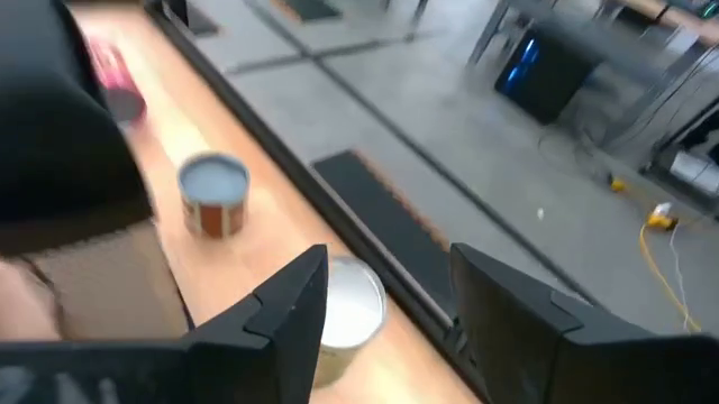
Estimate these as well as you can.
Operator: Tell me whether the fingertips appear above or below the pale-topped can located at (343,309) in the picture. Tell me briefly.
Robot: The fingertips appear above the pale-topped can located at (343,309) in the picture.
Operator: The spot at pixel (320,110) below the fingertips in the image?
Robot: No.
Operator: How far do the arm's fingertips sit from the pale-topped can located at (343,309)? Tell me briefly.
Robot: From the end effector fingertips to the pale-topped can located at (343,309) it is 15 cm.
